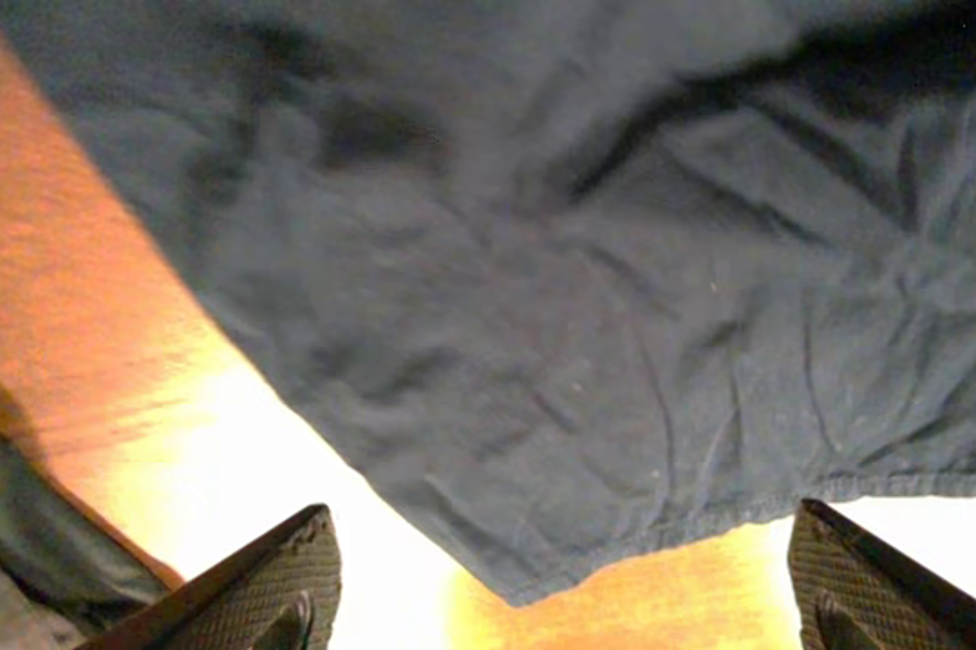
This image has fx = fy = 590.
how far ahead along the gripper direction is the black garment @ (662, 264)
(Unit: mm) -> 108 millimetres in the pointing direction.
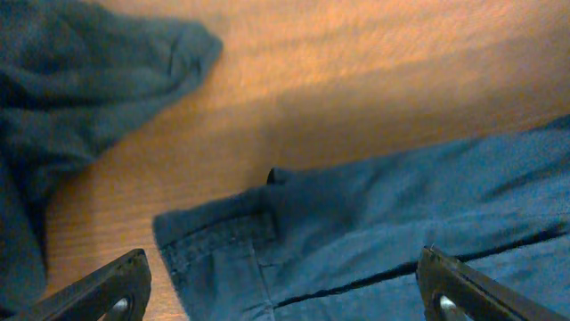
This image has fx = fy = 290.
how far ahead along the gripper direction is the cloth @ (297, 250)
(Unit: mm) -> 78 millimetres in the pointing direction.
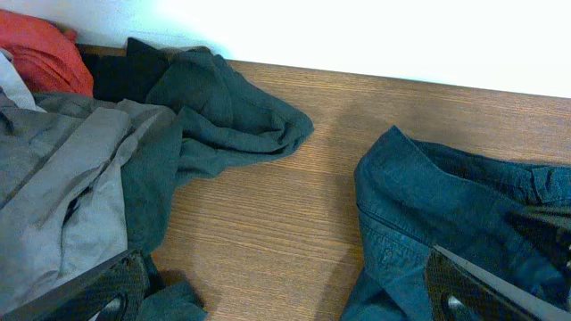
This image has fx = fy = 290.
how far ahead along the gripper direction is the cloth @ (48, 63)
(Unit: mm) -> 310 millimetres in the pointing direction.
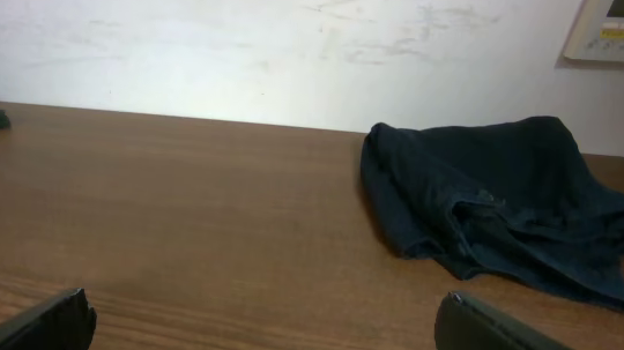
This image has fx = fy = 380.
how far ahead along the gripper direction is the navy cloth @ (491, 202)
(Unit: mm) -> 239 millimetres in the pointing direction.
